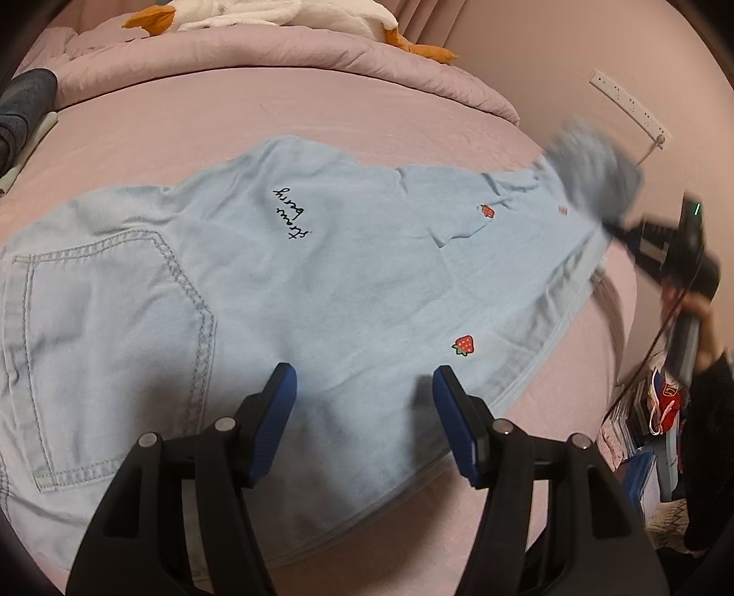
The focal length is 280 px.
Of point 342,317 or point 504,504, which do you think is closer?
point 504,504

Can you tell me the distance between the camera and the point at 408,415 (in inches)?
4.55

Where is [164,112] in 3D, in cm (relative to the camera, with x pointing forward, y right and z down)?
(17.9, -20.8, -19.3)

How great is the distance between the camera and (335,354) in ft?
0.397

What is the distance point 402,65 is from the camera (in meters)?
0.398

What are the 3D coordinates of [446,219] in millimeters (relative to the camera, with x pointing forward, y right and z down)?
(187, 56, -57)

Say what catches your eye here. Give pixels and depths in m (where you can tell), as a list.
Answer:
- pink bed (229, 119): 0.198 m
- power strip (629, 101)
- white plush goose (257, 14)
- rolled pink duvet (285, 50)

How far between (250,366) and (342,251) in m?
0.075

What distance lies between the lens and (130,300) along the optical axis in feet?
0.318

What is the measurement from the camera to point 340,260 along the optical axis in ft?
0.468

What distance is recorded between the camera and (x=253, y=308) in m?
0.119

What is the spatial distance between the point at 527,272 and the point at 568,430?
0.404 ft

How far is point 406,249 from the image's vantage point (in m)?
0.160

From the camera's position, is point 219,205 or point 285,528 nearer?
point 285,528

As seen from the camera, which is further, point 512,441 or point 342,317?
point 342,317

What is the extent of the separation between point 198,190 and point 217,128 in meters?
0.103

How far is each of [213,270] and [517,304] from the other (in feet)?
0.595

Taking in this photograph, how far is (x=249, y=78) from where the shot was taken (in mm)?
262
